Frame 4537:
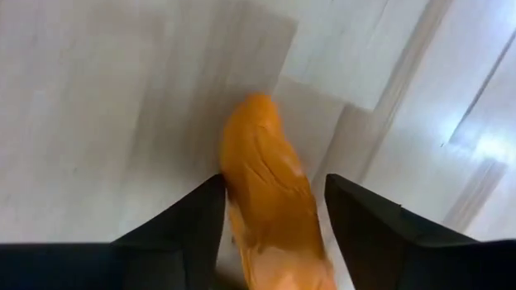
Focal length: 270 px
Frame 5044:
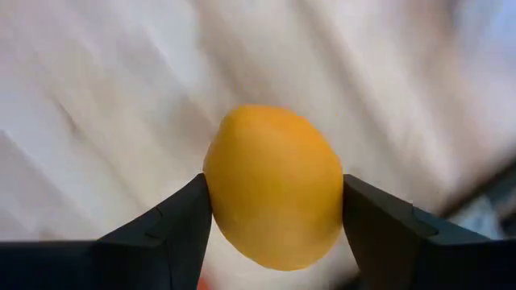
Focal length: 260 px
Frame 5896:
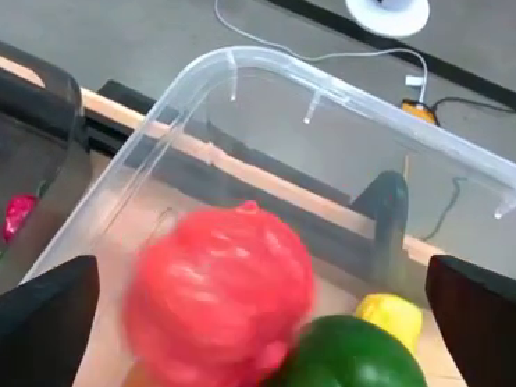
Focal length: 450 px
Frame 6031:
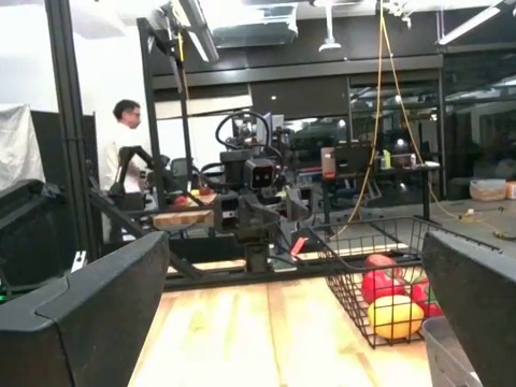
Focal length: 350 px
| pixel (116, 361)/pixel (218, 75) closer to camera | pixel (116, 361) |
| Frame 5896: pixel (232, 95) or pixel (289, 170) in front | pixel (232, 95) |
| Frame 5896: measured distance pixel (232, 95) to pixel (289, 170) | 55 millimeters |
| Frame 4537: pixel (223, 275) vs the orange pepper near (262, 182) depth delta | 35 millimeters |
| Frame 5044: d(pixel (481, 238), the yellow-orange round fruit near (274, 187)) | 56 millimeters |
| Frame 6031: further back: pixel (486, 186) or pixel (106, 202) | pixel (486, 186) |
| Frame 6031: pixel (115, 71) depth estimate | 3757 millimeters |
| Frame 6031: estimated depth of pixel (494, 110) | 4708 millimeters |
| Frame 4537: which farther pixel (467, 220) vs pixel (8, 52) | pixel (467, 220) |
